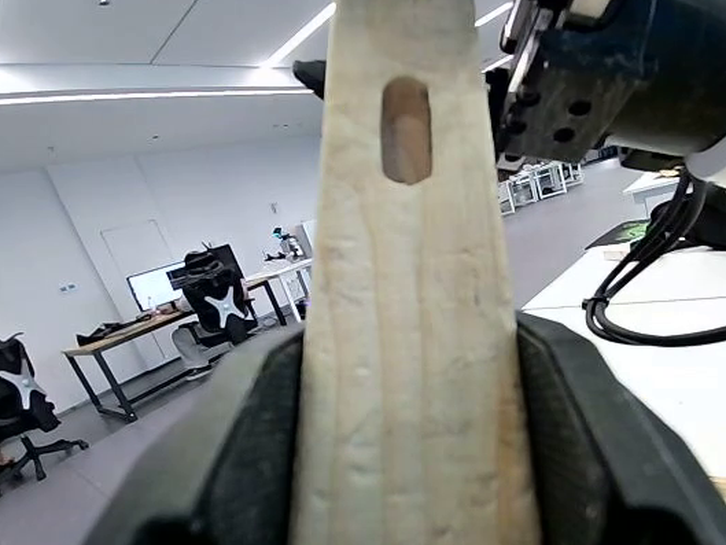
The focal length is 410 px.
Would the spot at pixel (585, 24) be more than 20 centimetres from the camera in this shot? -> Nope
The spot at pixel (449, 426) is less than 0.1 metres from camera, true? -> Yep
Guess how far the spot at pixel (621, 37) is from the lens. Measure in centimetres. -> ~12.9 centimetres
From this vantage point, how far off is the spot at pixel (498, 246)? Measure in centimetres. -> ~8.5 centimetres
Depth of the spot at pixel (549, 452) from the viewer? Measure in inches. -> ~2.4 inches
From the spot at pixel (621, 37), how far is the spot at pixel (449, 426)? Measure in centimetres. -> ~13.0 centimetres
